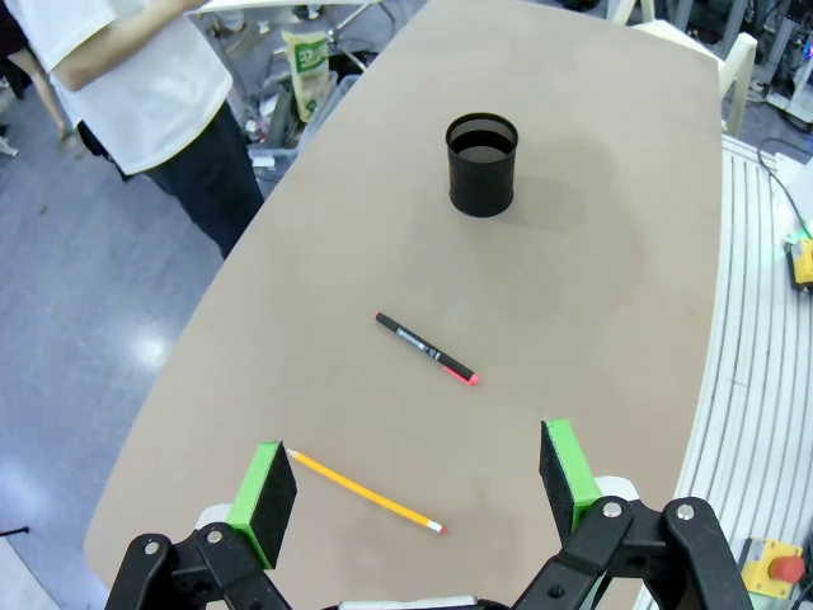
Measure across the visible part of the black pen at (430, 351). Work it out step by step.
Real size ≈ 13.5 cm
Opposite edges: (376, 315), (477, 383)
Size in pixels = √((477 - 376)² + (383 - 315)²) = 122 px
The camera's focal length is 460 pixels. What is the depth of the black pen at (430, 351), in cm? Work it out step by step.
Depth = focal length × real size / size in pixels = 460 × 13.5 / 122 = 50.9 cm
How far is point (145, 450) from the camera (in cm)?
48.6
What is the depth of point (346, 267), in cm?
55.6
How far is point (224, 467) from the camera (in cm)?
46.8
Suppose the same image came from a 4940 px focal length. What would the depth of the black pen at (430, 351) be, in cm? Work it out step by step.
Depth = focal length × real size / size in pixels = 4940 × 13.5 / 122 = 546.6 cm
